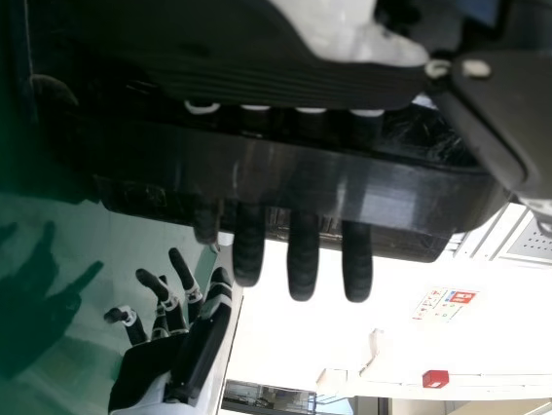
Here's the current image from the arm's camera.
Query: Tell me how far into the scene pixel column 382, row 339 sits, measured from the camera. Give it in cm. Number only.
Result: 112.4
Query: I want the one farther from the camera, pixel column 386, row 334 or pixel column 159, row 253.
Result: pixel column 386, row 334
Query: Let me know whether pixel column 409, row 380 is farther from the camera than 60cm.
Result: Yes.
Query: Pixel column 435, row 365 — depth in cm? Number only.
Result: 114.4
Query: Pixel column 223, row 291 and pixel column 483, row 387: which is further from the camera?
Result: pixel column 483, row 387
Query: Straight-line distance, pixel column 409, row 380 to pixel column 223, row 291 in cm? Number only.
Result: 115.5
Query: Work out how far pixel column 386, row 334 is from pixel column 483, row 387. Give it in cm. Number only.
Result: 43.4
